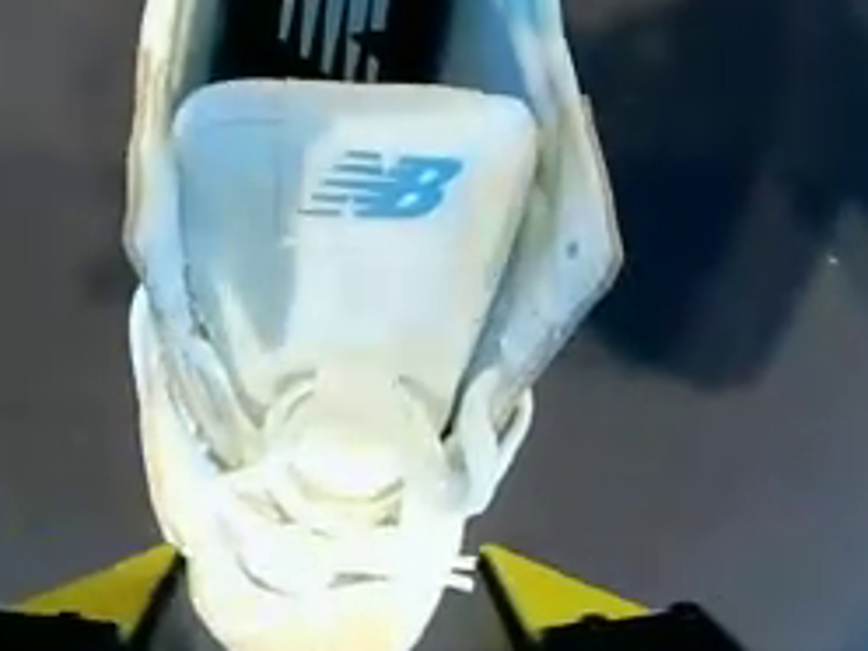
The white tongue has a depth from the camera of 0.13 meters.
The width of the white tongue is 0.06 meters.
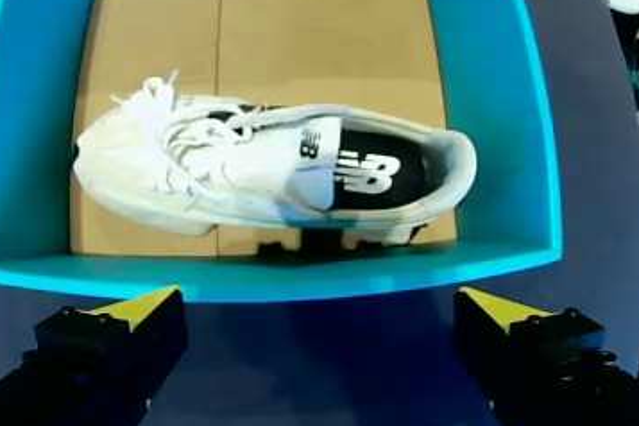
The white sneaker has a depth from the camera of 0.22 meters.
The width of the white sneaker is 0.07 meters.
